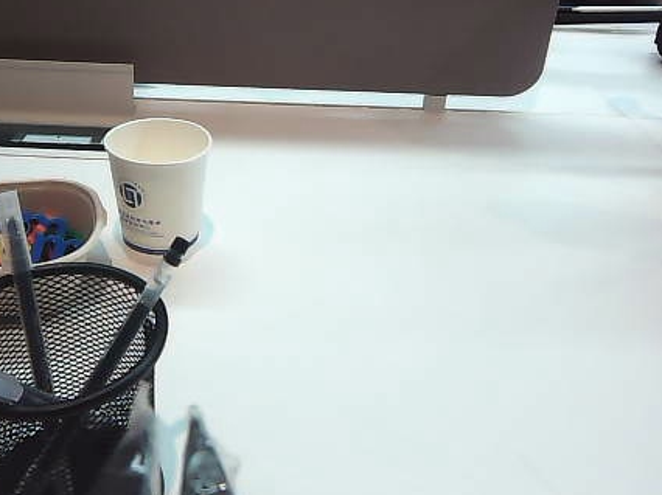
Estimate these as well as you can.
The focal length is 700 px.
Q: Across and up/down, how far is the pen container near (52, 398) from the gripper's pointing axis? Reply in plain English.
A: In the tool frame, pointing the fingers straight at the pen container near (52, 398) calls for a shift of 6.3 centimetres left and 13.8 centimetres down.
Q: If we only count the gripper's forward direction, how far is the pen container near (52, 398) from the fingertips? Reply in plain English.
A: In the pointing direction, the distance still to close between the jaws and the pen container near (52, 398) is 11.8 centimetres.
